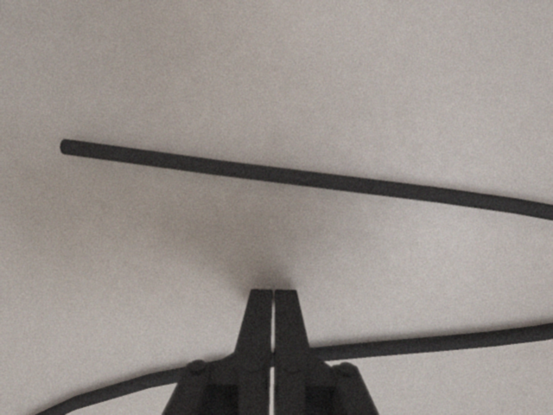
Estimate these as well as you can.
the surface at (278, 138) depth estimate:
13 cm
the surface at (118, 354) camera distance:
16 cm
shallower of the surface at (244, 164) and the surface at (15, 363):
the surface at (244, 164)
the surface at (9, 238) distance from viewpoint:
14 cm
